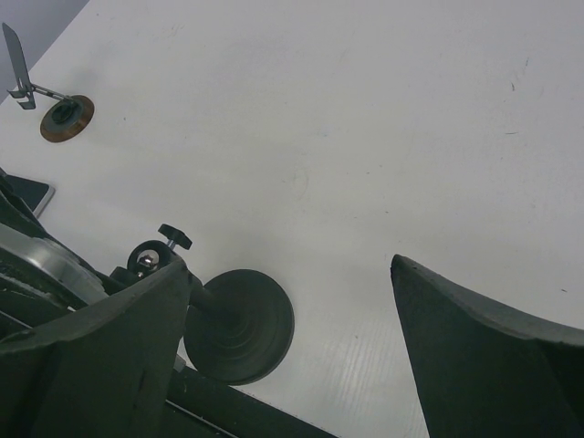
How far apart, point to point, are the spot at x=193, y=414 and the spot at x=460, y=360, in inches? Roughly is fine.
12 inches
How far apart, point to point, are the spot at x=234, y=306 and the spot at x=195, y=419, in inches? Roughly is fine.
4 inches
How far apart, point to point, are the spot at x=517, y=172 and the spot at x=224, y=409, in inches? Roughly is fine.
15 inches
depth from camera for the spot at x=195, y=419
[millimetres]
329 millimetres
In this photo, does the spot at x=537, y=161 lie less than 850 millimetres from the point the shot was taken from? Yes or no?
yes
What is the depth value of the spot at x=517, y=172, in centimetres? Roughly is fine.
36 centimetres
